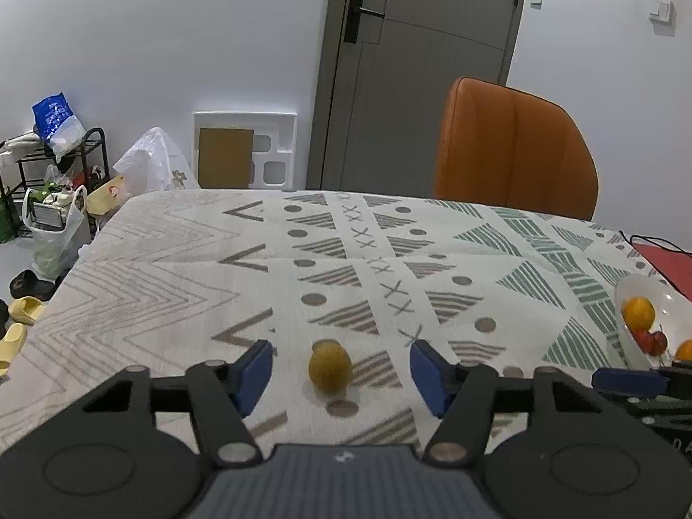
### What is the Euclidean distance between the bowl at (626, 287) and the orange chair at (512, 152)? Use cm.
50.2 centimeters

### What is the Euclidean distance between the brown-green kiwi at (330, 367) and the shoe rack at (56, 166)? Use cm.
174.4 centimeters

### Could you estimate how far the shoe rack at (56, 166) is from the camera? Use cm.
122.6 centimeters

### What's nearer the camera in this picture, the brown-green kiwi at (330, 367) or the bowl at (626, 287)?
the brown-green kiwi

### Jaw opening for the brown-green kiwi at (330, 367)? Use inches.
0.9 inches

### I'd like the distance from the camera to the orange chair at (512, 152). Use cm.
70.1 centimeters

